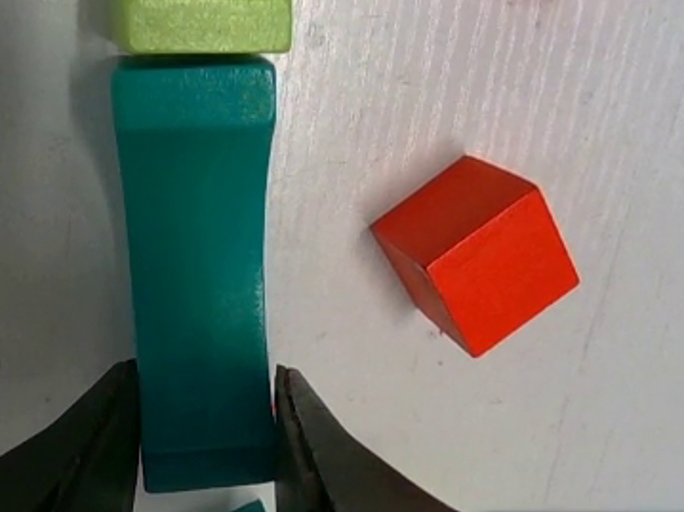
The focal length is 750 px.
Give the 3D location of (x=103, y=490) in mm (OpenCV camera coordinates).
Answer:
(-31, 30, 91)

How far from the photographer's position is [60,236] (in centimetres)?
13.4

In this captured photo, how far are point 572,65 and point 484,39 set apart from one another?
2.1cm

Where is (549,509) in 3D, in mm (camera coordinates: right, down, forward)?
(55, 68, 204)

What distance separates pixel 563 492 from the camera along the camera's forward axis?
0.204m

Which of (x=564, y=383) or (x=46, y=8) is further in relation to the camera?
(x=564, y=383)

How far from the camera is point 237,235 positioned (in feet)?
0.417

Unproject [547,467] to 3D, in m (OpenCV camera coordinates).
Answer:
(0.053, 0.055, 0.198)

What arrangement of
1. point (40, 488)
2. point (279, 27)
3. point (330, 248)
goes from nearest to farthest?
point (40, 488), point (279, 27), point (330, 248)

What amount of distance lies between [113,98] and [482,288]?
73 millimetres

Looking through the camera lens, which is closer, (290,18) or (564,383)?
(290,18)

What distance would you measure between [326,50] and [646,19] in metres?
0.069

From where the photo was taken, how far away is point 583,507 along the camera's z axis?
0.684 ft

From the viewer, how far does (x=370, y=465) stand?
0.095 metres

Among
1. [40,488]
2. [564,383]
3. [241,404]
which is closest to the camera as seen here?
[40,488]

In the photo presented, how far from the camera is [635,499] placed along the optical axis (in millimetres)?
215

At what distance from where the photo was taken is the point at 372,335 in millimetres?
165

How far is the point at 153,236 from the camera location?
0.123 m

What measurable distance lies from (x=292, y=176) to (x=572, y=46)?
63 mm

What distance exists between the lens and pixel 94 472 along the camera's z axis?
3.46 inches

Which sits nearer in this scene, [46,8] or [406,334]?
[46,8]

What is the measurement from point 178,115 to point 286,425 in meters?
0.051
